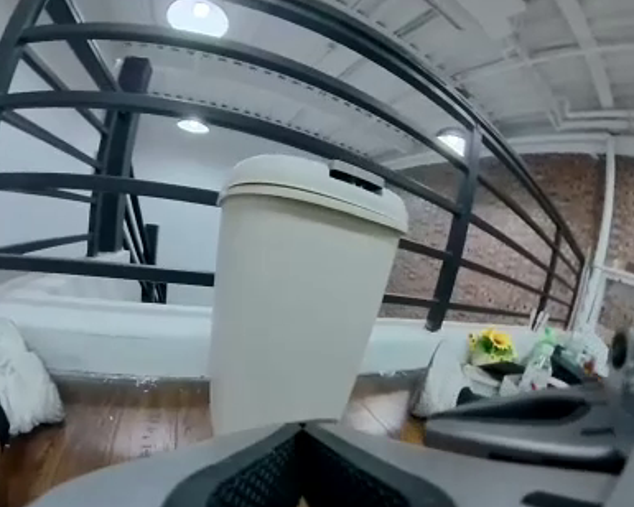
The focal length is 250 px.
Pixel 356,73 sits 3243 millimetres from the camera.
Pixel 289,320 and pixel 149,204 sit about 3822 millimetres from each other.
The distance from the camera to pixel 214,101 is 4391 millimetres.
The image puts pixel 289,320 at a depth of 243 millimetres.
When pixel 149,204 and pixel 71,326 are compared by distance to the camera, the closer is pixel 71,326.
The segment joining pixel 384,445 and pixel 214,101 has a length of 5659 millimetres.
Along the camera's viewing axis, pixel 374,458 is 65 millimetres out.
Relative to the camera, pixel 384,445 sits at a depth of 76 millimetres.
